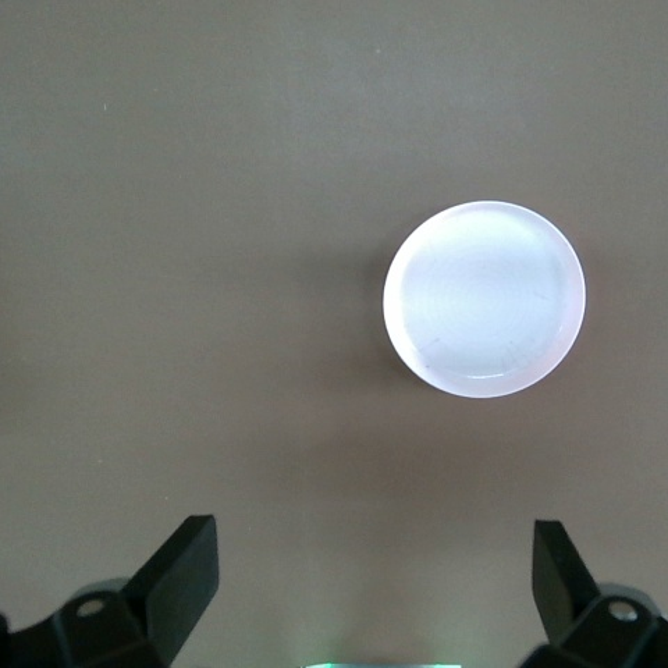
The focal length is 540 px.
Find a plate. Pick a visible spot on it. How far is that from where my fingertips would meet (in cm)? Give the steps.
Where the fingertips would meet: at (379, 532), depth: about 16.4 cm
Plate: at (484, 285), depth: about 50.3 cm
Forward = object depth - fingertip depth = 50.3 - 16.4 = 33.9 cm
Right of the fingertips: about 7.6 cm
Down from the fingertips: about -10.6 cm
Straight-line distance = sqrt(forward^2 + right^2 + down^2) = sqrt(33.9^2 + 7.6^2 + (-10.6)^2) = 36.3 cm
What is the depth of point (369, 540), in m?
0.586
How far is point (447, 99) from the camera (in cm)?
46.0
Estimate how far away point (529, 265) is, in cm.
49.7
